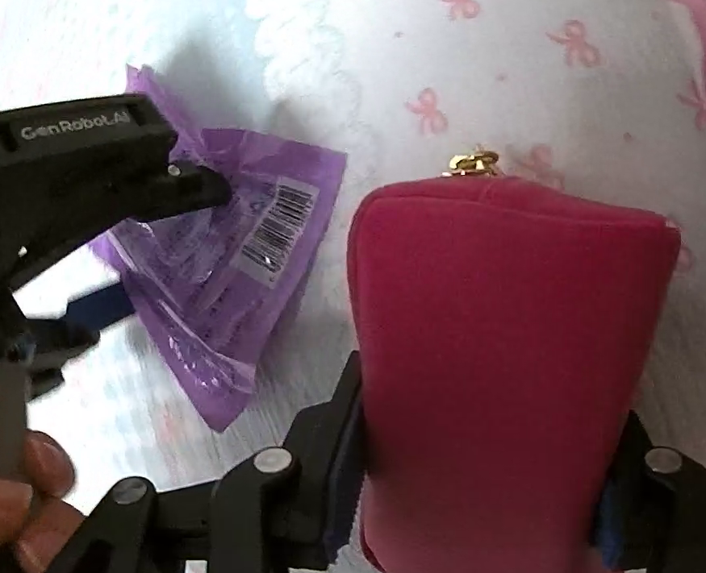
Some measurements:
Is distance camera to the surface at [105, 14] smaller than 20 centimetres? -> no
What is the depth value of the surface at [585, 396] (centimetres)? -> 7.4 centimetres
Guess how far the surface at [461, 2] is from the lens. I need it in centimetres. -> 14.1 centimetres
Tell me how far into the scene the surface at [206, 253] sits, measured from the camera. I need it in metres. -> 0.189 metres
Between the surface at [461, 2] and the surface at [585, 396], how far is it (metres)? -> 0.131 metres
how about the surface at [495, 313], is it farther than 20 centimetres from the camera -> no
